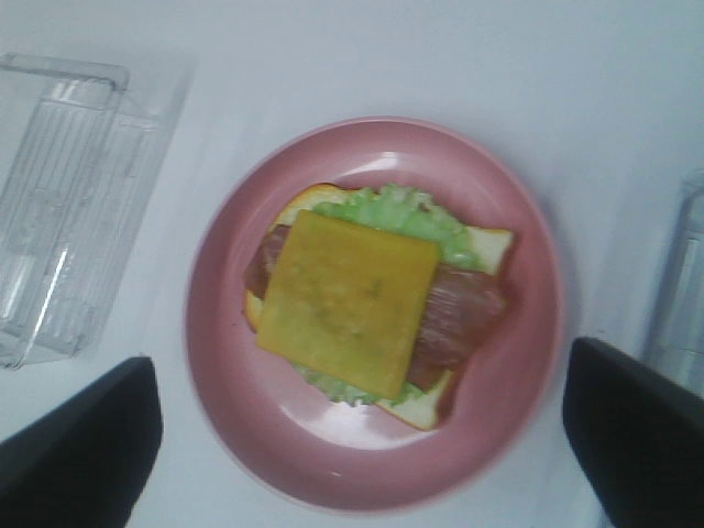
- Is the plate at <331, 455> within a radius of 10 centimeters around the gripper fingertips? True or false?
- False.
